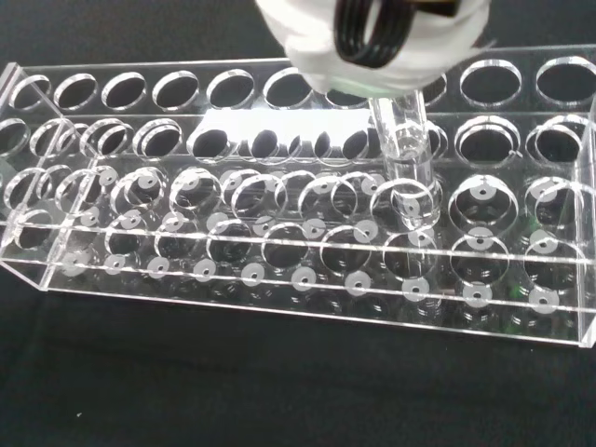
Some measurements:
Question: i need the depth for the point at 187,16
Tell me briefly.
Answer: That's 14.2 in.

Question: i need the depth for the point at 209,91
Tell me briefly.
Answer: That's 9.1 in.

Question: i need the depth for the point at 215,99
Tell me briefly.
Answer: That's 9.4 in.

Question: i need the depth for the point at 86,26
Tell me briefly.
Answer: That's 15.0 in.

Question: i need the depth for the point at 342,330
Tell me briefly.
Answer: That's 9.2 in.

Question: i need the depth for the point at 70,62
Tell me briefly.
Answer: That's 14.4 in.

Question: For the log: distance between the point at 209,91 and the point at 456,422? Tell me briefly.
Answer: Approximately 6.2 in.

